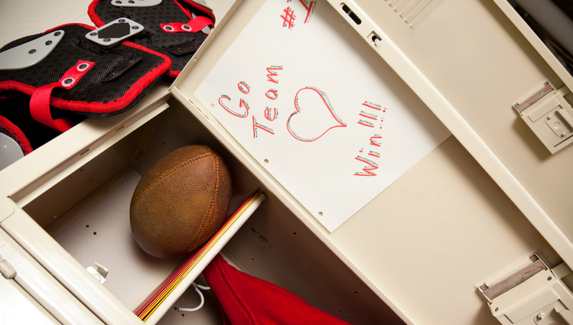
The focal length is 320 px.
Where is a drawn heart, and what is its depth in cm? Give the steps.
Position in the image: (312, 115)
Endpoints: (305, 141), (319, 89)
Size in the image = sqrt((319 - 305)^2 + (141 - 89)^2) = 54 px
Physical size: about 7.9 cm
Distance from the camera = focal length * physical size / size in the image = 320 * 7.9 / 54 = 46.8 cm
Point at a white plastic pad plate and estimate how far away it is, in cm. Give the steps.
Position in the image: (114, 31)
Endpoints: (86, 38), (142, 25)
Size in the image = sqrt((142 - 86)^2 + (38 - 25)^2) = 57 px
Physical size: about 9.5 cm
Distance from the camera = focal length * physical size / size in the image = 320 * 9.5 / 57 = 53.3 cm
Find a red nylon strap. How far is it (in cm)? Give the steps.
Position in the image: (46, 94)
Endpoints: (39, 121), (82, 61)
Size in the image = sqrt((82 - 39)^2 + (121 - 61)^2) = 74 px
Physical size: about 10.5 cm
Distance from the camera = focal length * physical size / size in the image = 320 * 10.5 / 74 = 45.4 cm
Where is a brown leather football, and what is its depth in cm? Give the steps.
Position in the image: (181, 202)
Endpoints: (145, 251), (216, 152)
Size in the image = sqrt((216 - 145)^2 + (251 - 152)^2) = 122 px
Physical size: about 19.7 cm
Distance from the camera = focal length * physical size / size in the image = 320 * 19.7 / 122 = 51.7 cm
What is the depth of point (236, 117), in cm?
52.1
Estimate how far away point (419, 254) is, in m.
0.500
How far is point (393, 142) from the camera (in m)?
0.460
